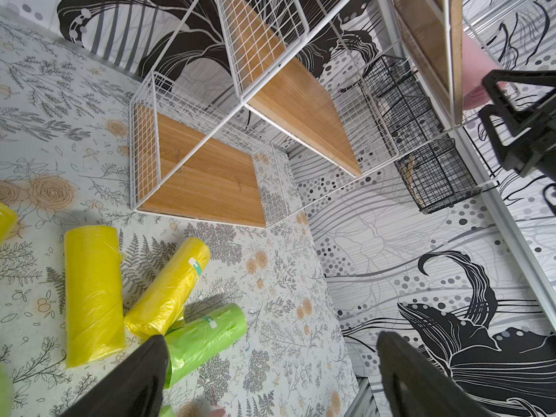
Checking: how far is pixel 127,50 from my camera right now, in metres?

0.423 metres

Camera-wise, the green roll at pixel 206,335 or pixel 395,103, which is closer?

the green roll at pixel 206,335

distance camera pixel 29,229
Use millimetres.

247 millimetres

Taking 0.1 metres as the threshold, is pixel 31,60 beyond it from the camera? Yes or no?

yes

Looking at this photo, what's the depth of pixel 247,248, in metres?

0.504 metres

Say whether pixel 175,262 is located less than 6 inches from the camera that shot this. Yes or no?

no

